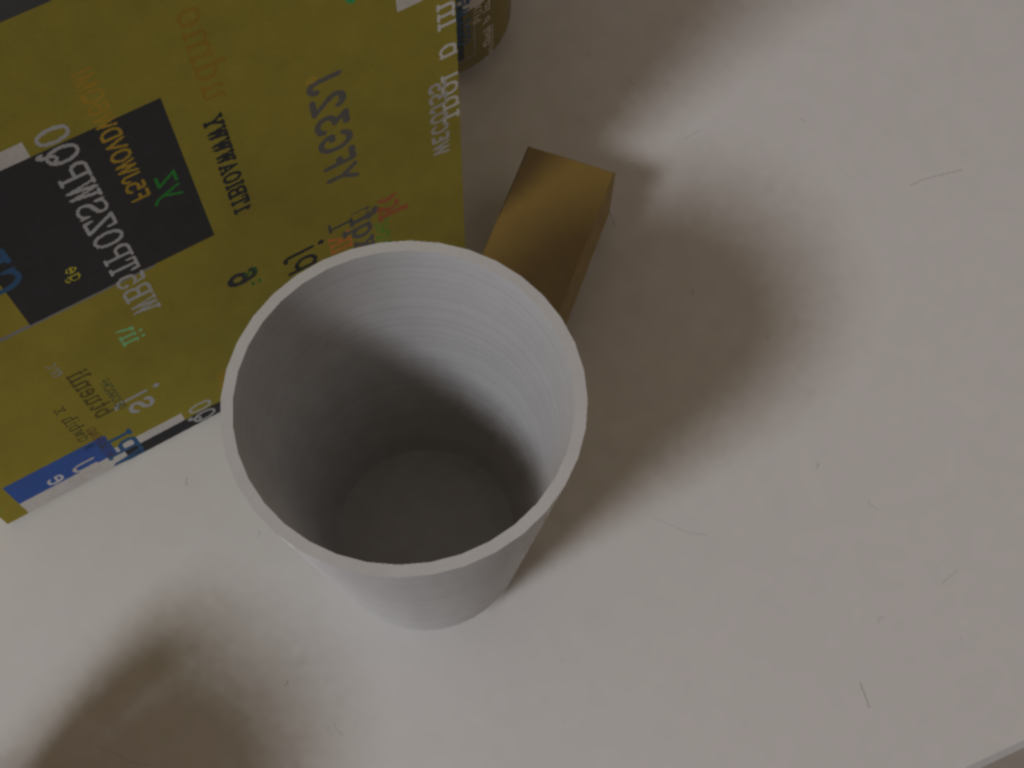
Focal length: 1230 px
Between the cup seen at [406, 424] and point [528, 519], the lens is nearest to point [528, 519].
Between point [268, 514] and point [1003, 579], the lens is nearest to point [268, 514].
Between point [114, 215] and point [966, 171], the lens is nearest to point [114, 215].
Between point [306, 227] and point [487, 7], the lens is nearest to point [306, 227].
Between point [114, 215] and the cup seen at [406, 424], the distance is 12 cm.
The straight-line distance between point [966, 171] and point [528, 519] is 27 cm.
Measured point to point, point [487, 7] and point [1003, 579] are 27 cm apart.
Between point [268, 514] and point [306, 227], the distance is 10 cm.
